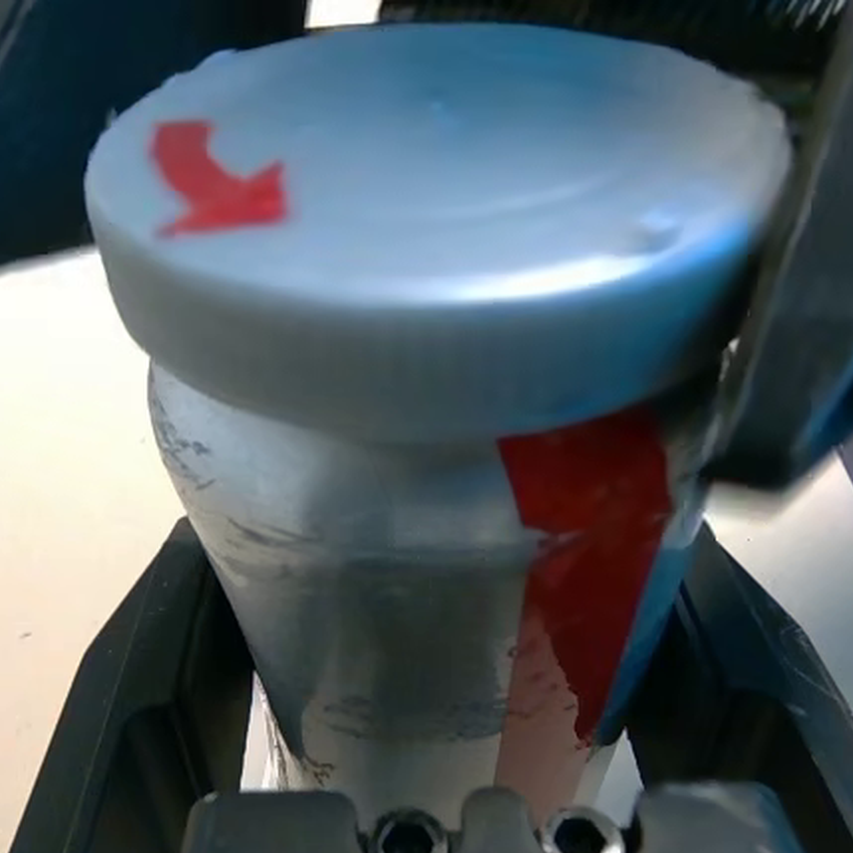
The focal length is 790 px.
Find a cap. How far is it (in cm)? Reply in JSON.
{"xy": [416, 229], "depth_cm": 5.9}
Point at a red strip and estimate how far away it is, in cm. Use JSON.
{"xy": [589, 482], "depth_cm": 6.4}
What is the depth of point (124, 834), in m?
0.080
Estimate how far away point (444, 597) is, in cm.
7.0
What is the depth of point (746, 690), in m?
0.082
